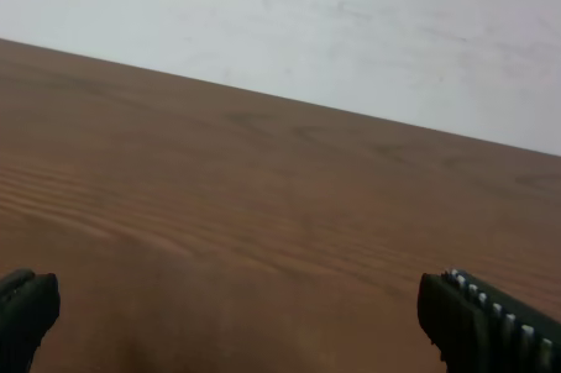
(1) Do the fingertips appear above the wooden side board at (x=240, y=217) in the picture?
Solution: No.
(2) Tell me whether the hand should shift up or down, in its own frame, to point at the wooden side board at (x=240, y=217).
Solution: Move down.
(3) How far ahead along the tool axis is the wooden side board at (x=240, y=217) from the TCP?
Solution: Around 24 centimeters to go.
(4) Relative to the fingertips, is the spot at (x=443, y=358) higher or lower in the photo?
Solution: The spot at (x=443, y=358) is lower in the photo.
